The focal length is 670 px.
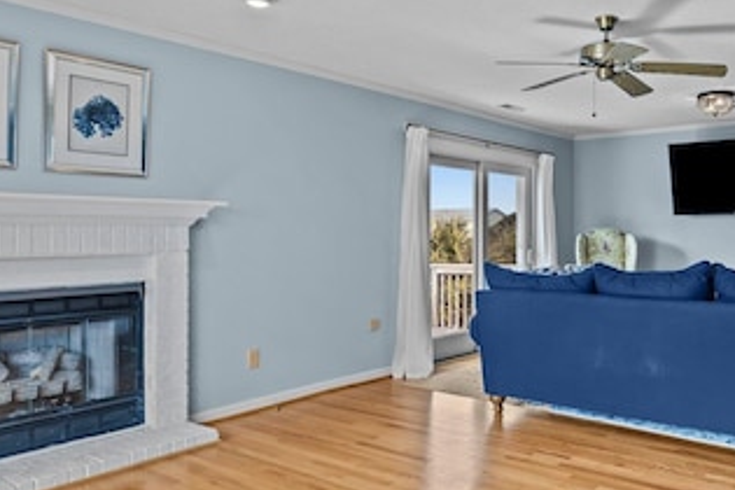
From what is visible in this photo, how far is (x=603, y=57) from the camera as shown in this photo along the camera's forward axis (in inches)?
132

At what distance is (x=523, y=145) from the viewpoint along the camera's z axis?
689 centimetres

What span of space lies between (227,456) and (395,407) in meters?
1.20

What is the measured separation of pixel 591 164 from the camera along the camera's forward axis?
7.57 meters

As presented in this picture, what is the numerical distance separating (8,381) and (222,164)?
1.59m

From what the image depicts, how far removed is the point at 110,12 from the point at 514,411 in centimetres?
325

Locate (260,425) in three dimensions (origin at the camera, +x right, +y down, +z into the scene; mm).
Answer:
(-594, 1066, 4212)

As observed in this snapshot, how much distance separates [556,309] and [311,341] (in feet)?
6.05

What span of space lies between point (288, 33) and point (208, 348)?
1943 millimetres

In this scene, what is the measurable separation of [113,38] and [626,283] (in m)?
3.12

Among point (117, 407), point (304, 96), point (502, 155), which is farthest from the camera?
point (502, 155)

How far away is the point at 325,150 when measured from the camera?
495cm

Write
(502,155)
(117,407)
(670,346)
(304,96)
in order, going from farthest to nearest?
(502,155) → (304,96) → (117,407) → (670,346)

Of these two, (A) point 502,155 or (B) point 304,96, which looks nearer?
(B) point 304,96

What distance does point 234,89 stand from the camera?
175 inches

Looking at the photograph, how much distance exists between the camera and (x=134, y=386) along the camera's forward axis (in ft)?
13.5

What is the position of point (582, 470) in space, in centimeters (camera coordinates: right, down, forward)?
(104, 109, 313)

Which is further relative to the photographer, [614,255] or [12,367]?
[614,255]

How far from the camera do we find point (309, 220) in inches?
191

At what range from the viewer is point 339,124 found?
198 inches

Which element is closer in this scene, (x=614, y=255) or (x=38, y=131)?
(x=38, y=131)

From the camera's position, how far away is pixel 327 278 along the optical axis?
196 inches

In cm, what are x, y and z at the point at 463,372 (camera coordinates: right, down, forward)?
(81, 104, 549)
